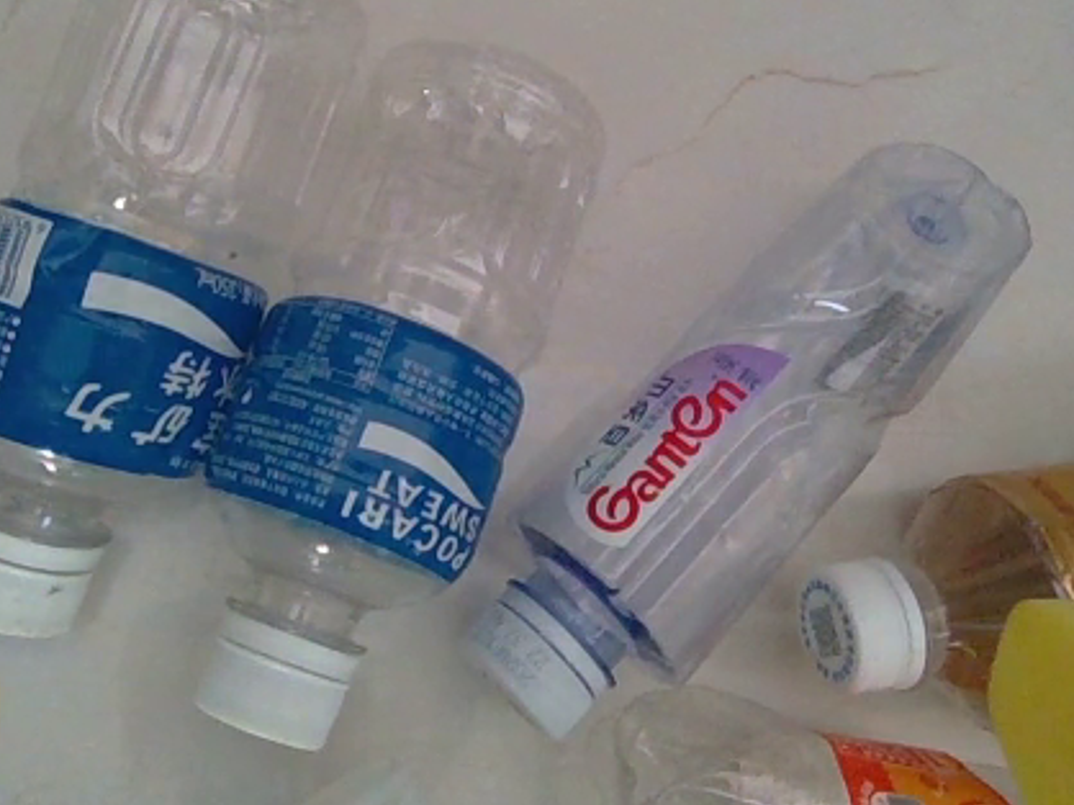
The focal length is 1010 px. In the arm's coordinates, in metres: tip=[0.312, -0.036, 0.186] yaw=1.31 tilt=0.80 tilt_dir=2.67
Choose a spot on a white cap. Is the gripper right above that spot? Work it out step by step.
White cap: pixel (276, 685)
Going straight down, the gripper lands at: (364, 641)
Error right in the picture ≈ -0.018 m
Error up in the picture ≈ -0.009 m
Picture right, in the arm's axes = (cos(yaw), sin(yaw)) = (cos(1.31), sin(1.31)) = (0.258, 0.966)
Picture up, in the arm's axes = (-sin(yaw), cos(yaw)) = (-0.966, 0.258)
Move = error right × picture right + error up × picture up = -0.018 × (0.258, 0.966) + (-0.009) × (-0.966, 0.258) = (0.004, -0.020) m
New position = tip + move = (0.312, -0.036) + (0.004, -0.020) = (0.316, -0.056) m
Length of the move = √(0.004² + (-0.020)²) = 0.02040 m
Lined up (within 0.02 m)? 0.02040 ≥ 0.02, so no
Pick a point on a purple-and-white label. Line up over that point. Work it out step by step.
Purple-and-white label: pixel (697, 397)
Going straight down, the gripper lands at: (364, 641)
Error right in the picture ≈ 0.074 m
Error up in the picture ≈ 0.052 m
Picture right, in the arm's axes = (cos(yaw), sin(yaw)) = (cos(1.31), sin(1.31)) = (0.258, 0.966)
Picture up, in the arm's axes = (-sin(yaw), cos(yaw)) = (-0.966, 0.258)
Move = error right × picture right + error up × picture up = 0.074 × (0.258, 0.966) + 0.052 × (-0.966, 0.258) = (-0.031, 0.085) m
New position = tip + move = (0.312, -0.036) + (-0.031, 0.085) = (0.281, 0.049) m
Length of the move = √((-0.031)² + 0.085²) = 0.090 m
Lined up already (within 0.02 m)? 0.090 ≥ 0.02, so no
